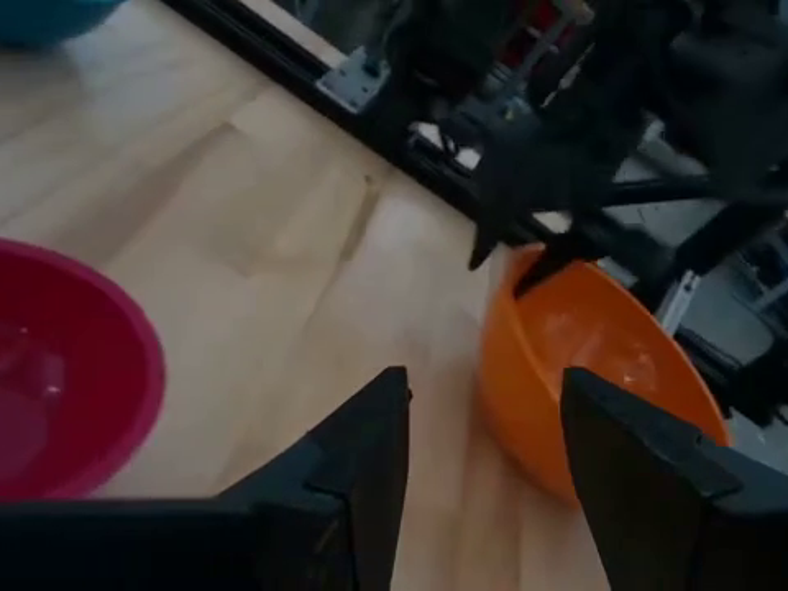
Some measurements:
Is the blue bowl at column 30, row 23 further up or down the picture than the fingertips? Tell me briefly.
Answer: The blue bowl at column 30, row 23 is further up in the picture.
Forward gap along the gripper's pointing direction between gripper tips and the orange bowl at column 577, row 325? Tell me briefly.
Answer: Around 12.9 inches forward.
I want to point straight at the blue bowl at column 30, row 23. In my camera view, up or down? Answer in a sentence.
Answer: It has to go up to point at the blue bowl at column 30, row 23.
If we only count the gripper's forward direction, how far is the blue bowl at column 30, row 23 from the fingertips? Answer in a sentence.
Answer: I'd say 11.0 inches.
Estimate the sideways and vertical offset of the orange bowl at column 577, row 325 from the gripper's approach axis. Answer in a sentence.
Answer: The in-plane displacement from the gripper axis to the orange bowl at column 577, row 325 amounts to 4.1 inches to the right and 4.8 inches down.
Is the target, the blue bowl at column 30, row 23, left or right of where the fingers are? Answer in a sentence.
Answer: Pretty sure it's left.
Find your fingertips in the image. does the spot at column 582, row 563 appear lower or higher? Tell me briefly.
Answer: The spot at column 582, row 563 is lower in the image.
